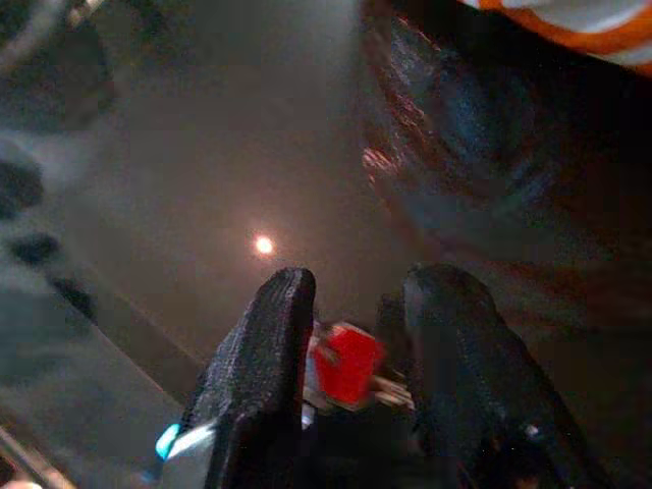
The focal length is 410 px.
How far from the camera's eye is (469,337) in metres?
0.07

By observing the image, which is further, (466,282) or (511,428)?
(466,282)

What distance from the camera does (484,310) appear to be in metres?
0.07

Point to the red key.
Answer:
(346, 365)

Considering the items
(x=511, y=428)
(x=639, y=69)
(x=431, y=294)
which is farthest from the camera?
(x=639, y=69)

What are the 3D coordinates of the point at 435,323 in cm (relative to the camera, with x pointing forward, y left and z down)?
(7.7, -2.0, 1.5)

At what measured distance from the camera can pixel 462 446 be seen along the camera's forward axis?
0.207 feet

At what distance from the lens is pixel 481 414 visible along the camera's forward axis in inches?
2.39

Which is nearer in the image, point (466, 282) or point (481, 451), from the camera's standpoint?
point (481, 451)

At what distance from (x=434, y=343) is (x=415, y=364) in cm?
1.3

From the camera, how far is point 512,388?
0.201 feet

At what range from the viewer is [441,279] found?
8.6 centimetres

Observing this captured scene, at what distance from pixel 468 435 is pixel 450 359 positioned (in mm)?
12

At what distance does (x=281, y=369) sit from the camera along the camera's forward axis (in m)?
0.07

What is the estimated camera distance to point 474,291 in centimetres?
8.1

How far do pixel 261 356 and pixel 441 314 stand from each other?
0.112ft

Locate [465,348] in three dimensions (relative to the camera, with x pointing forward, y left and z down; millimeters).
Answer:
(68, -23, 18)
